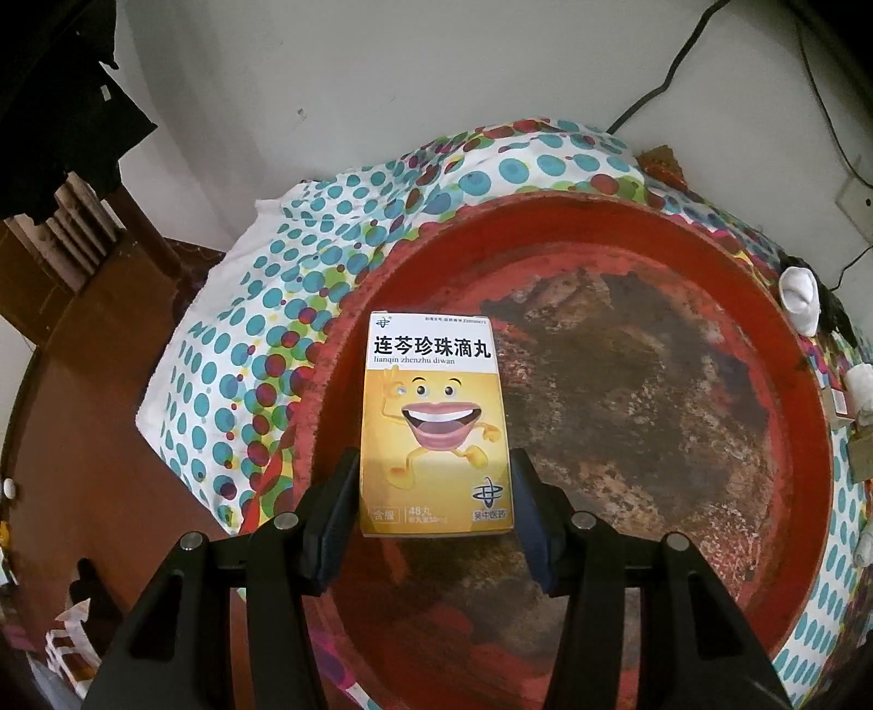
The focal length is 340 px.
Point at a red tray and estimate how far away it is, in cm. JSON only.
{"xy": [662, 390], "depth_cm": 16.2}
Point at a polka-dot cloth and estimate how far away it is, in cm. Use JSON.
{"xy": [234, 368], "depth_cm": 29.4}
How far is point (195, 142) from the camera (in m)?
0.491
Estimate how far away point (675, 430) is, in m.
0.151
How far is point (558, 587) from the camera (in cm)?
6.1
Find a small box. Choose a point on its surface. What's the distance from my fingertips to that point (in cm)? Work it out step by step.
Where the fingertips would meet: at (434, 458), depth ≈ 13.1 cm
Small box: at (435, 452), depth ≈ 10.9 cm
Ahead = object depth − fingertip depth = 10.9 − 13.1 = -2.2 cm
Right of the fingertips ≈ 0.0 cm
Down from the fingertips ≈ -0.8 cm
Total distance = √(ahead² + right² + down²) = √((-2.2)² + 0.0² + (-0.8)²) = 2.3 cm
